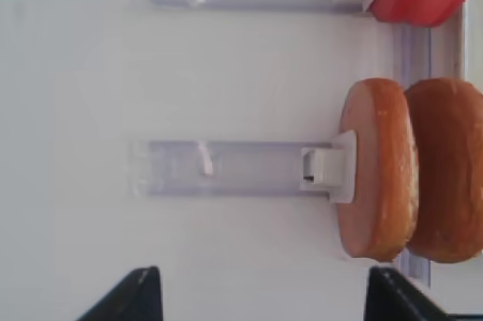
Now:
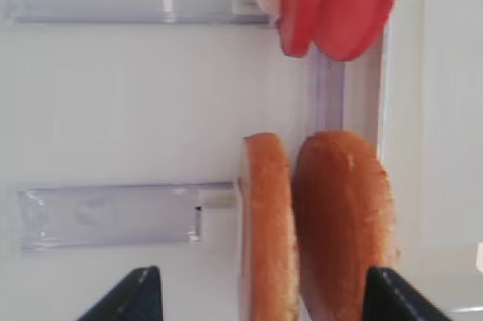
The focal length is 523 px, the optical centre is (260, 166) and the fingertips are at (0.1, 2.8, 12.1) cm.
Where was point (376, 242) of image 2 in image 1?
out of view
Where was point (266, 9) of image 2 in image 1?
out of view
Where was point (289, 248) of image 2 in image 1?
[410, 147]
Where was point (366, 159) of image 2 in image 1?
[467, 86]
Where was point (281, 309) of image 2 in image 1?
[405, 200]
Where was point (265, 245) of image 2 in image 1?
[390, 142]
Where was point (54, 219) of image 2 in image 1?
[177, 168]
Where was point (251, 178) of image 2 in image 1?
[372, 95]
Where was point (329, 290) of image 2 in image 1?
[435, 206]
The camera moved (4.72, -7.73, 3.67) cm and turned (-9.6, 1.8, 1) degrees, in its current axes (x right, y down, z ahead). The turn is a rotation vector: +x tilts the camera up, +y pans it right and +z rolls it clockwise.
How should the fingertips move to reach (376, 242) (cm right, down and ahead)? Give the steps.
In image 1: out of view, so can't triangulate
Estimated depth: about 19.0 cm
Right of the camera = (x - centre x) * depth / focal length = (376 - 260) * 19.0 / 523 = 4.2 cm
Down from the camera = (y - centre y) * depth / focal length = (242 - 166) * 19.0 / 523 = 2.8 cm
From the fingertips = (right, down, depth) - fingertips = (4.2, 2.8, 19.0) - (0.1, 2.8, 12.1) = (4.1, 0.0, 6.9) cm
Between the fingers? no
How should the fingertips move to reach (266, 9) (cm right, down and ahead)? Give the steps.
In image 1: out of view, so can't triangulate
Estimated depth: about 22.4 cm
Right of the camera = (x - centre x) * depth / focal length = (266 - 260) * 22.4 / 523 = 0.3 cm
Down from the camera = (y - centre y) * depth / focal length = (9 - 166) * 22.4 / 523 = -6.7 cm
From the fingertips = (right, down, depth) - fingertips = (0.3, -6.7, 22.4) - (0.1, 2.8, 12.1) = (0.2, -9.5, 10.3) cm
Between the fingers? no
